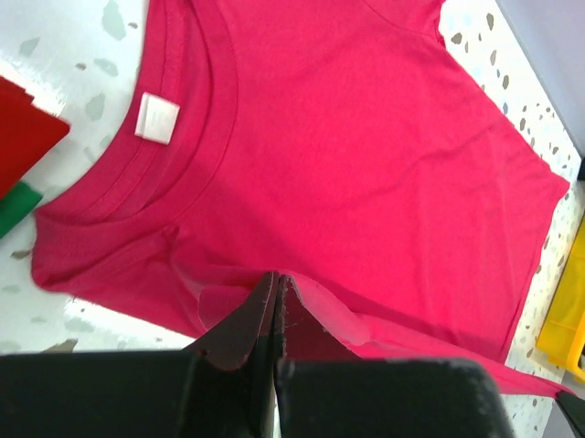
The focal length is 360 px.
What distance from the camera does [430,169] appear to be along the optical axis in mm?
382

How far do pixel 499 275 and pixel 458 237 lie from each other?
0.12 metres

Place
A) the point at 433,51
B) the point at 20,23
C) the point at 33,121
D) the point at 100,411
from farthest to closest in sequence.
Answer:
the point at 433,51, the point at 20,23, the point at 33,121, the point at 100,411

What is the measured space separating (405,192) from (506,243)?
22.4 centimetres

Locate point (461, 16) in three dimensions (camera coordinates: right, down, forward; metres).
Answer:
(0.179, -0.225, 0.386)

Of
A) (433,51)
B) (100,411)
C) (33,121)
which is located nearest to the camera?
(100,411)

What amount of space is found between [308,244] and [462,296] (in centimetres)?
25.3

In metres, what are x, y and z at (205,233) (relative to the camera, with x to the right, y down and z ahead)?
(-0.068, 0.008, 0.262)

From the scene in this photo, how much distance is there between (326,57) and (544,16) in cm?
34.1

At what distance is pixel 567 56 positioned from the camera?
1.568ft

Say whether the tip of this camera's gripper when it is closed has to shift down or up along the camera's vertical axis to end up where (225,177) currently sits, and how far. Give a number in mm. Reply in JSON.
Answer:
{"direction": "up", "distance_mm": 57}

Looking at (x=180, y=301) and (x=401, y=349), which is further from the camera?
(x=401, y=349)

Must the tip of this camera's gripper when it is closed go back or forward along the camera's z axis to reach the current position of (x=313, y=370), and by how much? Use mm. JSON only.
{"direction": "back", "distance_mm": 116}

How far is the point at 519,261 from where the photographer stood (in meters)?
0.52

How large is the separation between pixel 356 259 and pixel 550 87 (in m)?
0.42

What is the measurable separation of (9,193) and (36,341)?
0.308ft

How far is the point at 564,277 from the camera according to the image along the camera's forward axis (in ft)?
2.00

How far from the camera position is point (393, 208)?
361 millimetres

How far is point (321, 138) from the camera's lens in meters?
0.30

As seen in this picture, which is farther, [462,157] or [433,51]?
[462,157]

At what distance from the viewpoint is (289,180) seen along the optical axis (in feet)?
0.97

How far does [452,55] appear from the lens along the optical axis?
1.270ft

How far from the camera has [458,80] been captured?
1.254 ft

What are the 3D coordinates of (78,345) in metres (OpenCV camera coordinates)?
(-0.143, 0.080, 0.228)

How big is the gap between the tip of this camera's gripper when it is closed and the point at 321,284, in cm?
18.5

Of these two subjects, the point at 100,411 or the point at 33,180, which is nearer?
the point at 100,411

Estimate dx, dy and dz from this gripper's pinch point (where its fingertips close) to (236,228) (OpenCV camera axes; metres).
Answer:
(-0.040, -0.019, 0.127)
